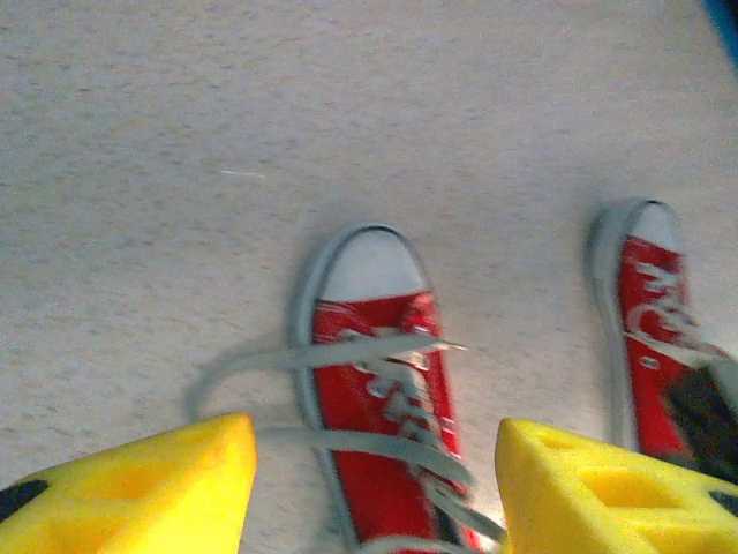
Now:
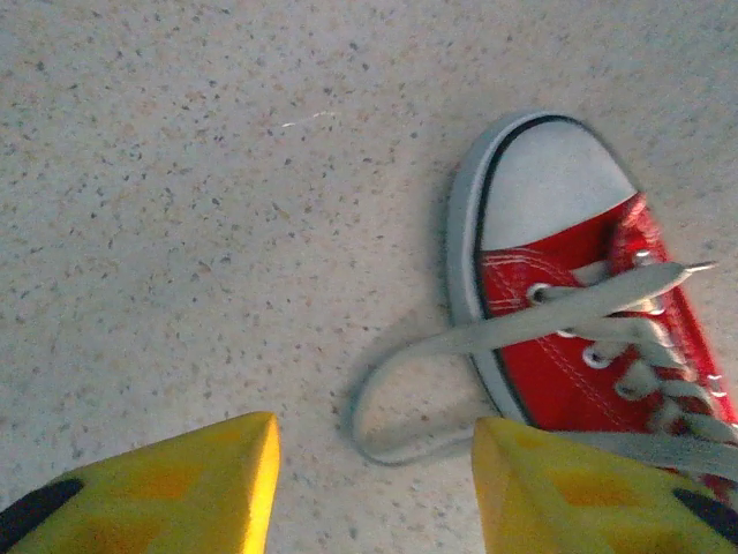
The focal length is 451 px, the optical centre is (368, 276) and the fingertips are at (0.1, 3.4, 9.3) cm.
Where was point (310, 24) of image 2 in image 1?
[268, 117]
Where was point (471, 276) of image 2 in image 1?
[308, 313]
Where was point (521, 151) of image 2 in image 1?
[364, 243]
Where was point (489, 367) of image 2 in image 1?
[304, 379]
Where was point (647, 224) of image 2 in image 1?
[429, 311]
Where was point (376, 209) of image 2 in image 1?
[270, 248]
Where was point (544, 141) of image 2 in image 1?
[380, 241]
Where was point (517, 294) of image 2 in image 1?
[333, 333]
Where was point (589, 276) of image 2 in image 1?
[383, 333]
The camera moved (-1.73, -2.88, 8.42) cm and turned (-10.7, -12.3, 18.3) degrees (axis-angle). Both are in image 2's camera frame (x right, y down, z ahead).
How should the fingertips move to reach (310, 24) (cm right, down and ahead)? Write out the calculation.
Match in image 1: (268, 117)
Lens distortion: small, but the shift is too small to rely on once the turn is undone
Depth ≈ 21.3 cm
Right of the camera = (x - centre x) · depth / focal length = (310 - 368) · 21.3 / 451 = -2.7 cm
Down from the camera = (y - centre y) · depth / focal length = (24 - 276) · 21.3 / 451 = -11.9 cm
From the fingertips = (right, down, depth) - fingertips = (-2.7, -11.9, 21.3) - (0.1, 3.4, 9.3) = (-2.8, -15.3, 12.0) cm
Is that point where the fingertips would close? no
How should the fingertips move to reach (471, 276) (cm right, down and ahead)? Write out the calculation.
Match in image 1: (308, 313)
Lens distortion: small
With the camera's turn undone = (308, 313) rotated by (10.7, 12.3, -18.3) degrees = (405, 231)
Disparity in x = 405 - 471 = -66 px
Pixels from centre = 405 - 368 = 37 px
Depth = (focal length · move right - pixels from centre · move ahead) / disparity = (451 · (-1.73) - 37 · 8.42) / (-66) = (-780.23 - 311.54) / (-66) = -1091.77 / (-66) = 16.5 cm
Right of the camera = (x - centre x) · depth / focal length = (471 - 368) · 16.5 / 451 = 3.8 cm
Down from the camera = (y - centre y) · depth / focal length = (276 - 276) · 16.5 / 451 = 0.0 cm
From the fingertips = (right, down, depth) - fingertips = (3.8, 0.0, 16.5) - (0.1, 3.4, 9.3) = (3.7, -3.4, 7.2) cm
Is that point where the fingertips would close? no
